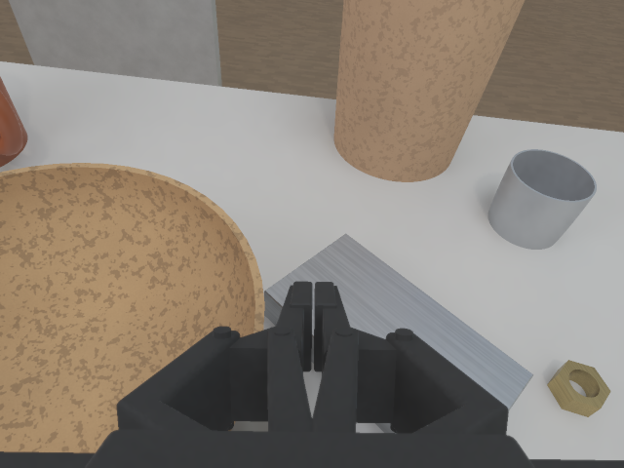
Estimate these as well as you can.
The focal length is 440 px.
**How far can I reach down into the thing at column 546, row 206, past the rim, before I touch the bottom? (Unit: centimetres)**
3.7

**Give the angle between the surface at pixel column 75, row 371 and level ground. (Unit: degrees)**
0

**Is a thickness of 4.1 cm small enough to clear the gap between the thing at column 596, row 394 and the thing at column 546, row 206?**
yes

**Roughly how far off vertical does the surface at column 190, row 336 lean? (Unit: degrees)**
53

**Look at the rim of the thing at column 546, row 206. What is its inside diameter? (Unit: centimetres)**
4.4

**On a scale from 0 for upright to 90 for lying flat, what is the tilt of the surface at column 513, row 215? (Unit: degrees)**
3

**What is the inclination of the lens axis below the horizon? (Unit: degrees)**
47

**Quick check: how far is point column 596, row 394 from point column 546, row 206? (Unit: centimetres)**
9.4

